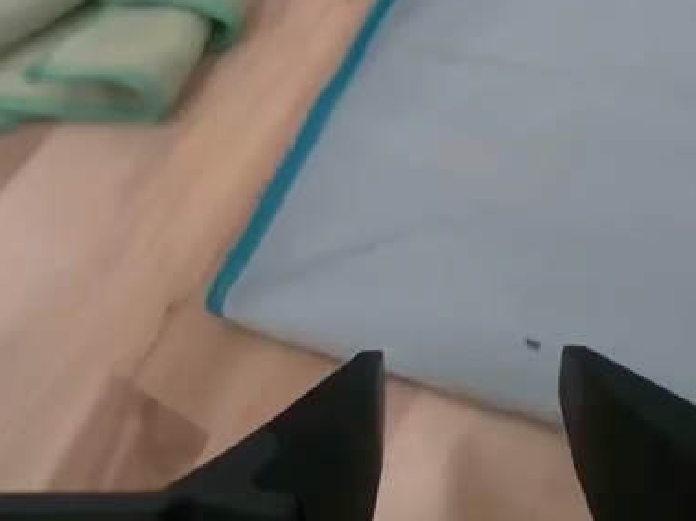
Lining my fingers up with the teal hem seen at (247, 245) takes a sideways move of 60 millimetres to the left.
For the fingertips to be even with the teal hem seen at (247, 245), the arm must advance 72 millimetres.
